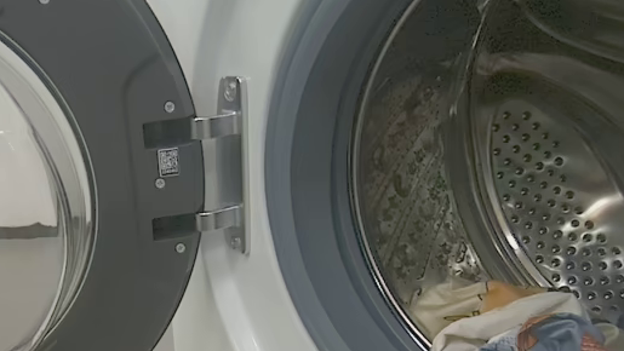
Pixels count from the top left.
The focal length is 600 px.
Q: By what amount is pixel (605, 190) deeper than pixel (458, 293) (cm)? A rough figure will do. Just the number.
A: 18
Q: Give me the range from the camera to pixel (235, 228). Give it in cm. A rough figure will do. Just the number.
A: 52
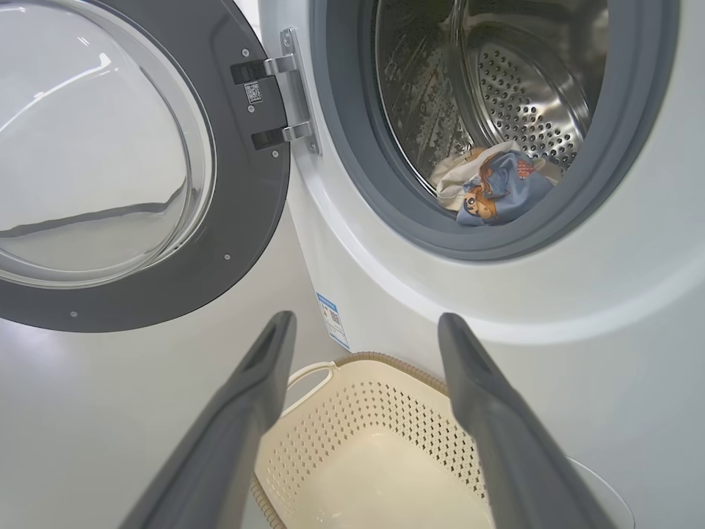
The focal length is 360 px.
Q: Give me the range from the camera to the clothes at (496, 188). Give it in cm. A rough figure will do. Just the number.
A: 38
